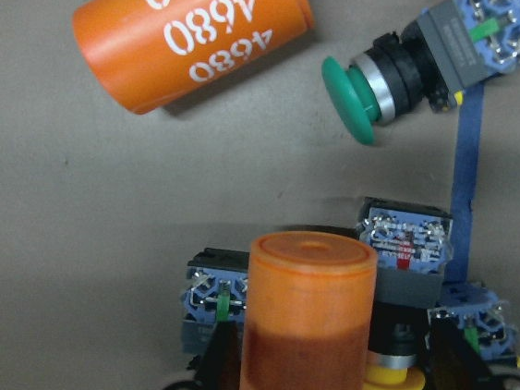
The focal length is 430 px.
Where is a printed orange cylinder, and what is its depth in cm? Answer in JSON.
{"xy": [310, 279], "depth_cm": 13.3}
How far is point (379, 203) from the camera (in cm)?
17.6
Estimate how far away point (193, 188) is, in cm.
20.1
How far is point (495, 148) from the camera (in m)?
0.192
